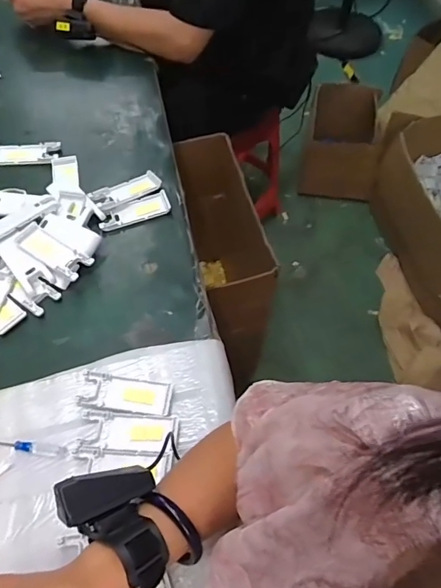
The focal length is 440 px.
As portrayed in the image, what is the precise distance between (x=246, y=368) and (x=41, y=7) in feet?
2.793

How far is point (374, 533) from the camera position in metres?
0.205

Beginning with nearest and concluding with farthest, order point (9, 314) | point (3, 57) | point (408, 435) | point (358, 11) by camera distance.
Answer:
point (408, 435) < point (9, 314) < point (3, 57) < point (358, 11)

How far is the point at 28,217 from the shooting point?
593 mm

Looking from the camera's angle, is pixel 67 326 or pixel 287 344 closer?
pixel 67 326

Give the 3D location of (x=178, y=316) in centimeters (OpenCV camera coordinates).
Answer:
(-5.3, 2.8, 55.5)

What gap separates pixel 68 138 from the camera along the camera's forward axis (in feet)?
2.410

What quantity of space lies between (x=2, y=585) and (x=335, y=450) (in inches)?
9.46

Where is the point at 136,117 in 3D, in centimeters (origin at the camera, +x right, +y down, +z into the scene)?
(-14.5, -30.3, 74.8)

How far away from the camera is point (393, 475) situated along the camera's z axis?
0.200 m

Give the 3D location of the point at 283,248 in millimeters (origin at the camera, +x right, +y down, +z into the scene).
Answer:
(219, -160, 1514)

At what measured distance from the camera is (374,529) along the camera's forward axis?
0.674 feet

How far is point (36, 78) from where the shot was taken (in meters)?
0.811

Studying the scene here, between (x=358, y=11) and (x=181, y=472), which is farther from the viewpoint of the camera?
(x=358, y=11)

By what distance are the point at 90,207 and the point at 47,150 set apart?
16.1cm

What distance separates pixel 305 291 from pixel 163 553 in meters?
1.242

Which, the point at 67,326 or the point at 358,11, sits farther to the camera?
the point at 358,11

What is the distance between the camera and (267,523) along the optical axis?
0.251 meters

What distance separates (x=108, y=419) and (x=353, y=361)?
3.644 ft

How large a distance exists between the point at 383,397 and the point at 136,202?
0.505 m

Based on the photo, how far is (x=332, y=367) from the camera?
51.55 inches

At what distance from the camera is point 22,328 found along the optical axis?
54.5 centimetres

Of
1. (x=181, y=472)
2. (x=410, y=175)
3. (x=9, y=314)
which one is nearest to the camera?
(x=181, y=472)
